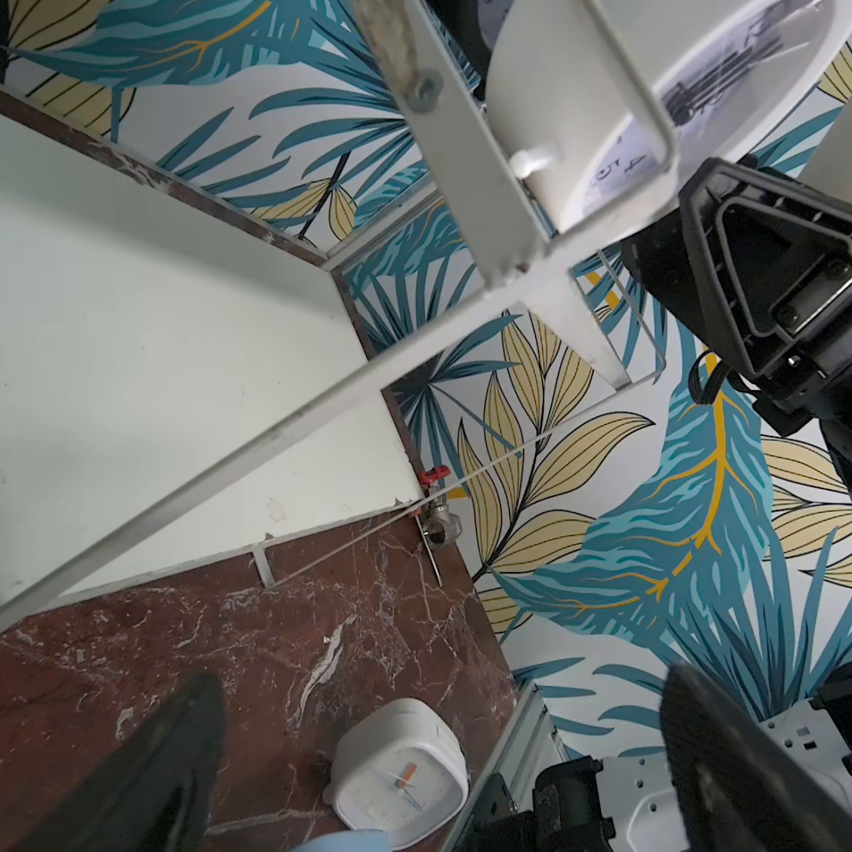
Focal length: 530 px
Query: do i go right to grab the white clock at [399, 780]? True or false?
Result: false
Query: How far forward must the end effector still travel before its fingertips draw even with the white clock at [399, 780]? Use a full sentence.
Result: In the pointing direction, the distance still to close between the jaws and the white clock at [399, 780] is 17.1 centimetres.
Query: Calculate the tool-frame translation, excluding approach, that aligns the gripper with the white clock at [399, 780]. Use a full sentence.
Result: In the gripper's frame, pointing the fingers straight at the white clock at [399, 780] calls for a shift of 3.3 centimetres to the left and 34.3 centimetres down.
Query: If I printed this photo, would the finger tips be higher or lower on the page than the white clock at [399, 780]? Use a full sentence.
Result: The finger tips are higher in the photo.
